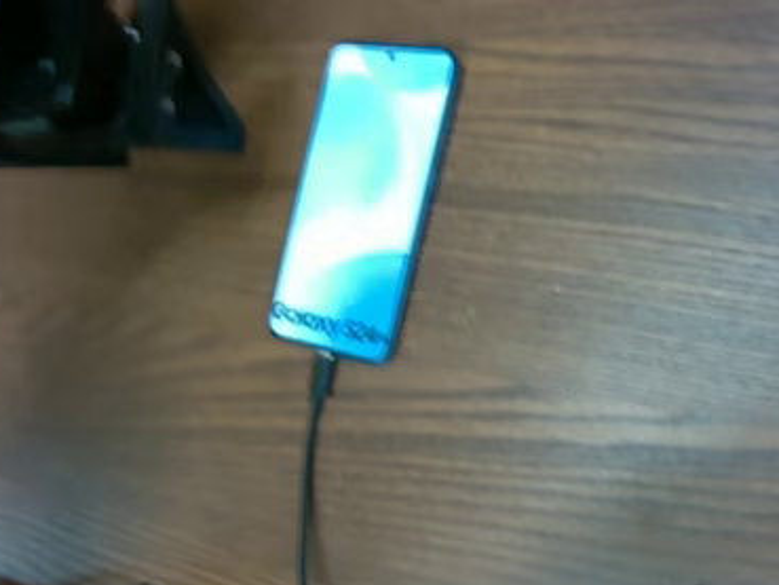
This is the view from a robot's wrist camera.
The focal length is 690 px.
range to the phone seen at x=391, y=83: 13.5 in
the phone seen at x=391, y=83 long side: 6.2 in
